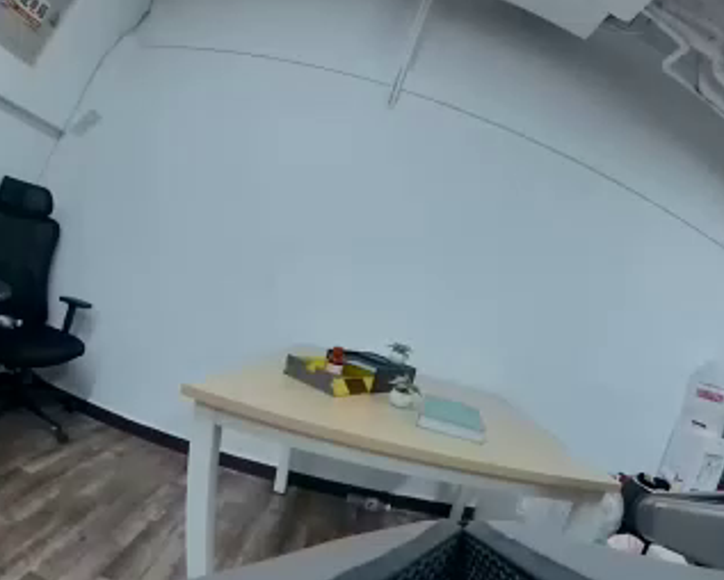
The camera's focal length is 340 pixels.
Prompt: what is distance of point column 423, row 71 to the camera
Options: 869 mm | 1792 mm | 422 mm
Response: 1792 mm

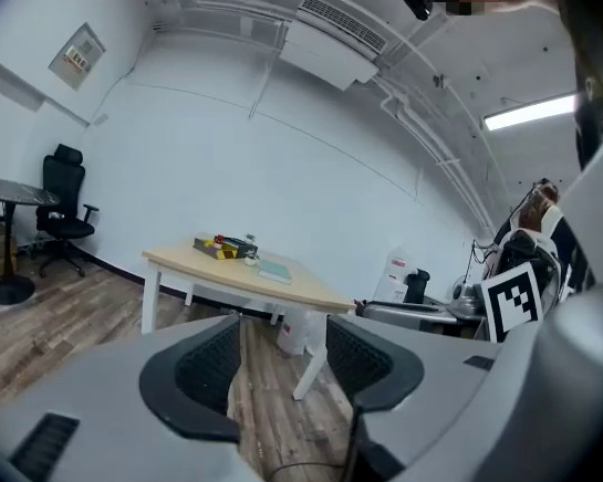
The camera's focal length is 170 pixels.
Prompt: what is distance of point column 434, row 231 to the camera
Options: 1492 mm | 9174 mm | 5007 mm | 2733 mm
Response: 2733 mm

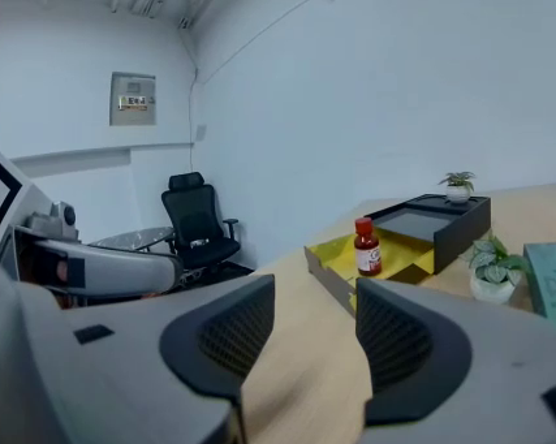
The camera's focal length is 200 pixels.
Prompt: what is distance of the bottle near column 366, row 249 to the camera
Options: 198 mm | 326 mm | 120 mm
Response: 326 mm

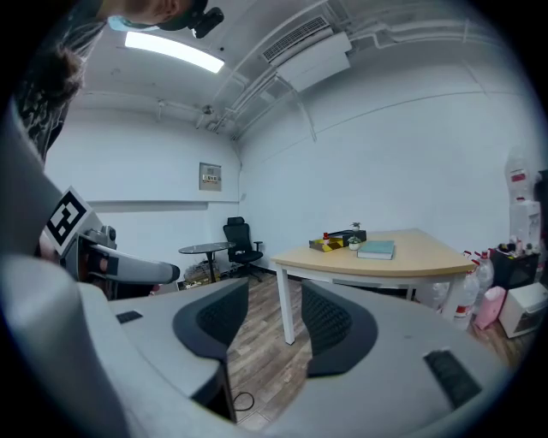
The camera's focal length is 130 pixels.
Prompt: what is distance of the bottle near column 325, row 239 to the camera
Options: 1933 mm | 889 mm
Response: 889 mm

